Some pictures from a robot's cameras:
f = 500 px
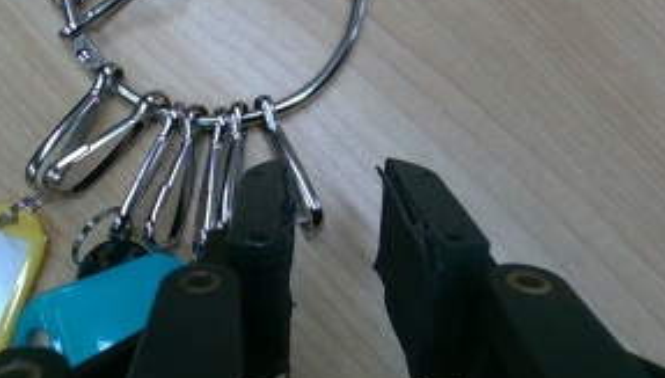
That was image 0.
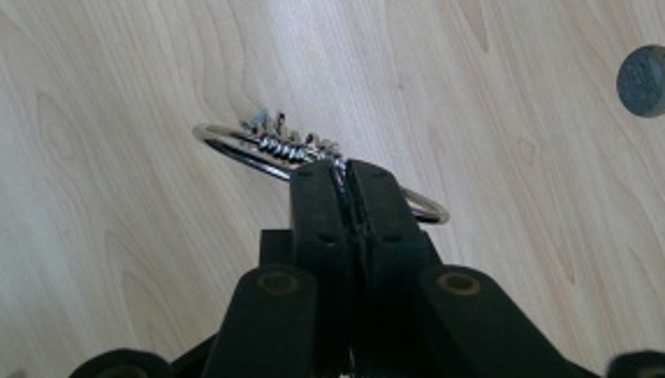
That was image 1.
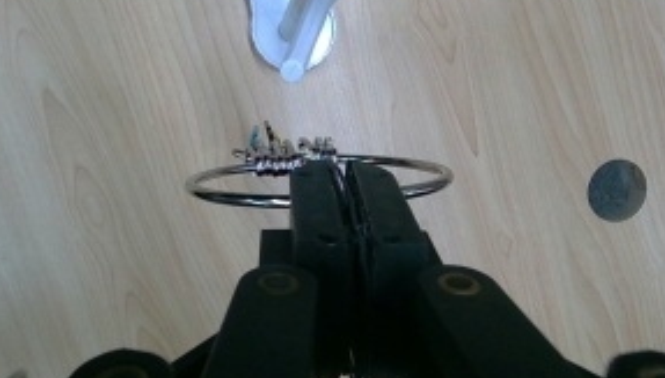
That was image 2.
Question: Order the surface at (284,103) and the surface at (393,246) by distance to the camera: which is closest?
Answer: the surface at (393,246)

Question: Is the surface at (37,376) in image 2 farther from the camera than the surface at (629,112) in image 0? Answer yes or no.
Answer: yes

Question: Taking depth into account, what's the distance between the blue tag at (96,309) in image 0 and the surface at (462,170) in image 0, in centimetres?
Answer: 10.1 cm

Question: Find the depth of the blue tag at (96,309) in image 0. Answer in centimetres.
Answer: 11.7 cm

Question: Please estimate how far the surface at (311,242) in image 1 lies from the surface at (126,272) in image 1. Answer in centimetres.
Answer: 27.6 cm

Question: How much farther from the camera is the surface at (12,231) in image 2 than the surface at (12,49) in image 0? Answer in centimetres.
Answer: 20.1 cm

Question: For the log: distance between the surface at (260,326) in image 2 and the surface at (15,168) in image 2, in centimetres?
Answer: 33.9 cm

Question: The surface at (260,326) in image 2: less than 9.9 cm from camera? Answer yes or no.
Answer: yes

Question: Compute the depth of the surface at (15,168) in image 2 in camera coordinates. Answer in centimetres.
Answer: 32.9 cm

